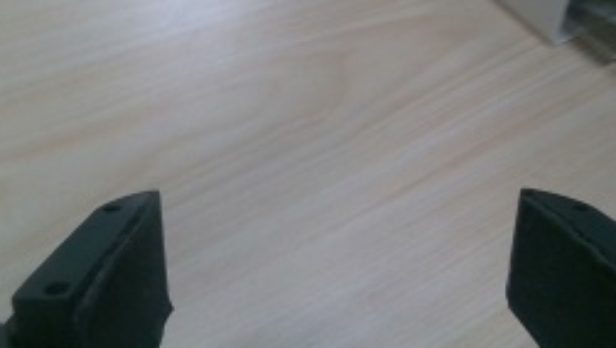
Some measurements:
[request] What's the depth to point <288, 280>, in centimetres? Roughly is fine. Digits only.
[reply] 15
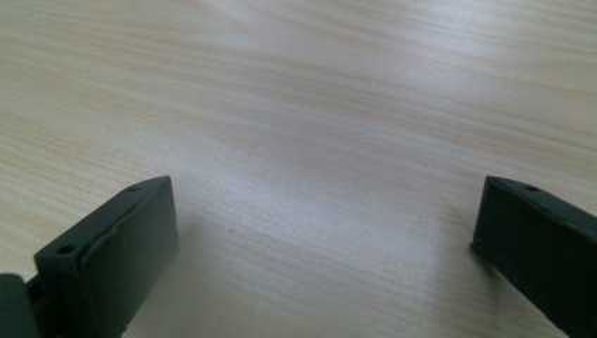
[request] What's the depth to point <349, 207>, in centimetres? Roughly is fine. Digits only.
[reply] 11
